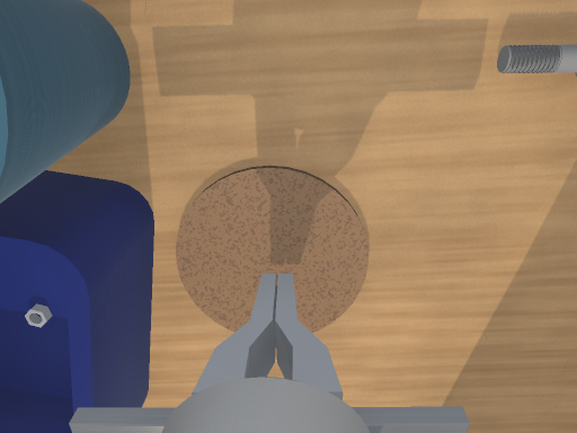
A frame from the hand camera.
[request] How far is it from the fingertips to the coaster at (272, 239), in cm? Tell me briefly.
[reply] 2.5 centimeters from the fingertips.
[request] What's the left-right and up-down distance between where the gripper is pointing and the nut, in cm? Tell me briefly.
[reply] Shift it 12.3 centimeters left and 2.7 centimeters down.
[request] Give the straight-line distance between the bin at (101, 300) and the tool tip. I need it in cm. Tell me briefly.
[reply] 7.0 centimeters from the fingertips.
